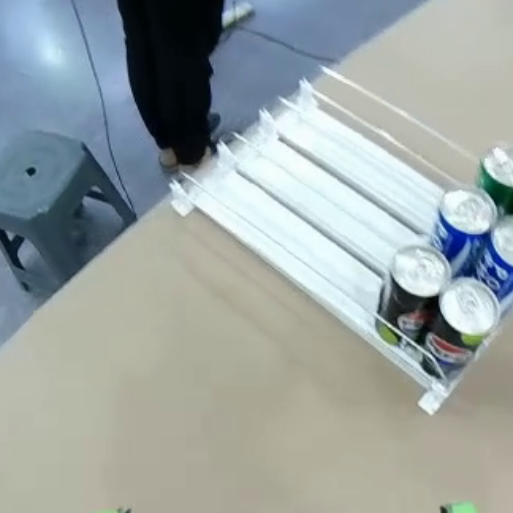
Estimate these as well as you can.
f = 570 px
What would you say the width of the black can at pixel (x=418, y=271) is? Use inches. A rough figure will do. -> Width-wise, the black can at pixel (x=418, y=271) comes in at 2 in.
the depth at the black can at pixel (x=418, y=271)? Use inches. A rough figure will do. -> The camera is separated from the black can at pixel (x=418, y=271) by 19 in.
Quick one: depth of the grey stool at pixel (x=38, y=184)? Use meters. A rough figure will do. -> The grey stool at pixel (x=38, y=184) is at a depth of 1.27 m.
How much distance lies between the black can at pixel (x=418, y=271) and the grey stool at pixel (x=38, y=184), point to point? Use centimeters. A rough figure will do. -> Straight-line distance, the black can at pixel (x=418, y=271) to the grey stool at pixel (x=38, y=184): 112 cm.
